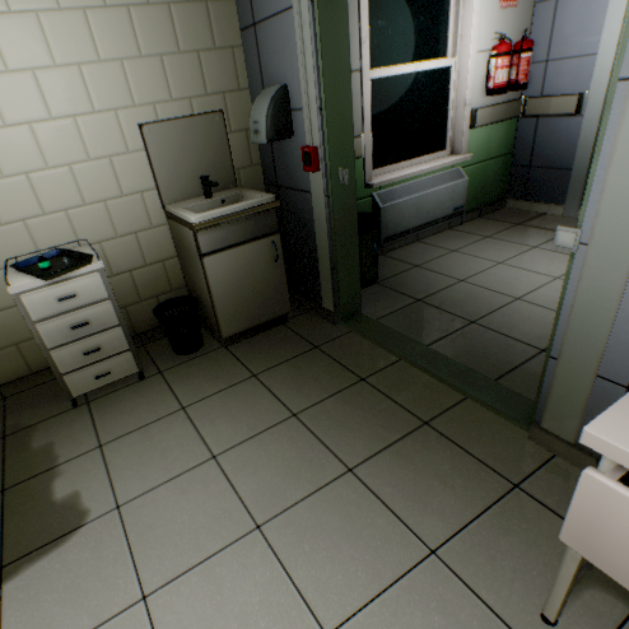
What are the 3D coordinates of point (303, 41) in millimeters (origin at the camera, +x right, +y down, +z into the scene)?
(-73, -1490, 2383)

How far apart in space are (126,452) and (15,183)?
5.72ft

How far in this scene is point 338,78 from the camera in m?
2.44

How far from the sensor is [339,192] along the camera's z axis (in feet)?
8.88

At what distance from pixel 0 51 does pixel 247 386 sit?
2.29 metres

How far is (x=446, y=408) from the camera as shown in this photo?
2220 millimetres

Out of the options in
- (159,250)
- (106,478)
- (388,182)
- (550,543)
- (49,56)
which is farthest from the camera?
(388,182)

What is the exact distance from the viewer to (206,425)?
7.41 ft

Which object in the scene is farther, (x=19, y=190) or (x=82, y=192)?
(x=82, y=192)

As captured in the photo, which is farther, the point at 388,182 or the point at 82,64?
the point at 388,182

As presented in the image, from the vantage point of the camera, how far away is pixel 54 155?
2.47m

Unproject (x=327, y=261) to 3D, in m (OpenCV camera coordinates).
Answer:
(0.08, -0.36, 2.94)

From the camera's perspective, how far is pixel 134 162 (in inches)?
108

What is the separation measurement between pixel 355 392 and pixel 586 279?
49.8 inches

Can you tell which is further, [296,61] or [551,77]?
[551,77]

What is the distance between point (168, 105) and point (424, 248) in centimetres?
271

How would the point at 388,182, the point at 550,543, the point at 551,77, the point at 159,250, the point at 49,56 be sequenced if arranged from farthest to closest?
the point at 551,77 > the point at 388,182 > the point at 159,250 > the point at 49,56 > the point at 550,543

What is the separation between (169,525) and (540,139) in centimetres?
509

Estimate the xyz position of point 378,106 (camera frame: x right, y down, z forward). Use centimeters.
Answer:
(55, -184, 387)

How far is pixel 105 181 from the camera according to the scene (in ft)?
8.77

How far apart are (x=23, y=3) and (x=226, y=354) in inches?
88.9

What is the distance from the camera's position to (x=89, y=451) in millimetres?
2154

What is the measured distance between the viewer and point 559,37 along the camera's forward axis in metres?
4.29
